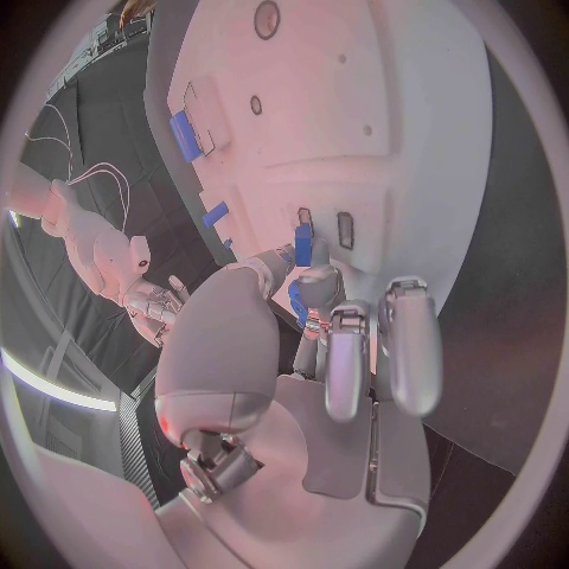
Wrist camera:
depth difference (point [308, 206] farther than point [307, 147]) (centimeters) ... 3.2
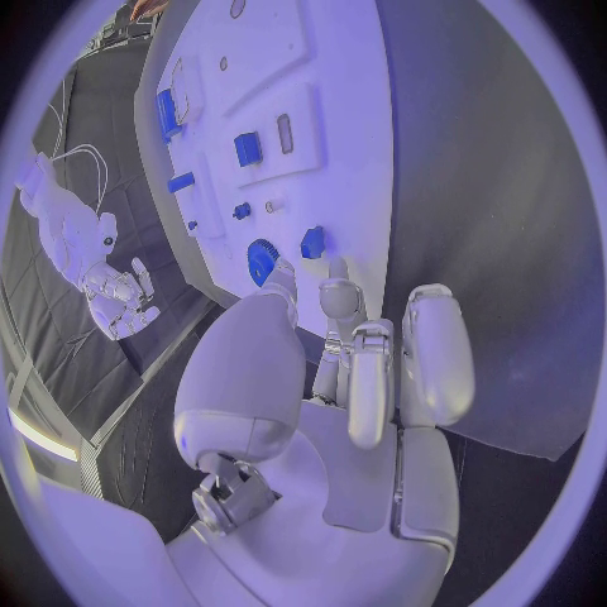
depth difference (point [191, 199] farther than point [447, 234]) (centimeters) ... 13.8
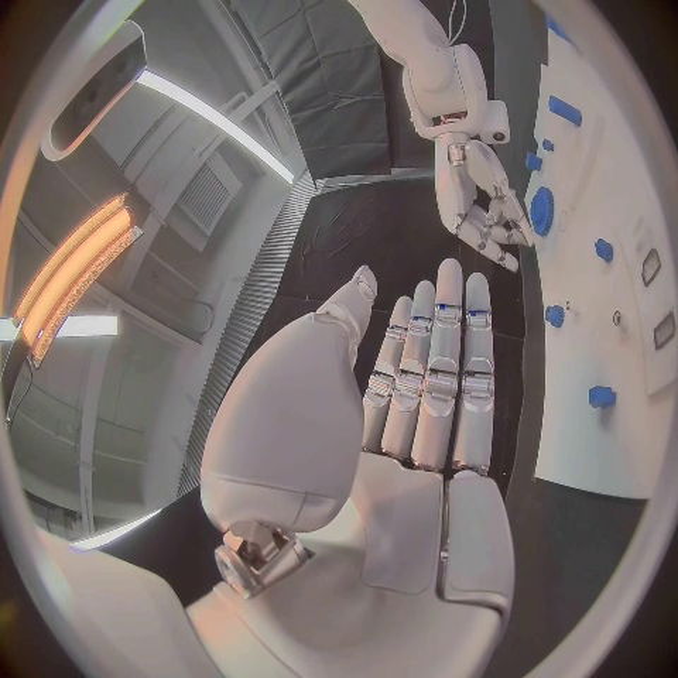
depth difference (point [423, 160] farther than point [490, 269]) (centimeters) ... 31.0
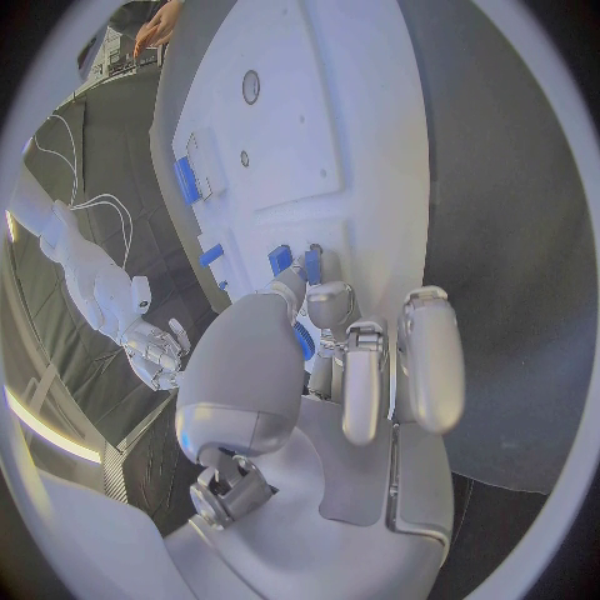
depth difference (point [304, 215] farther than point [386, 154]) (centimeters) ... 5.5
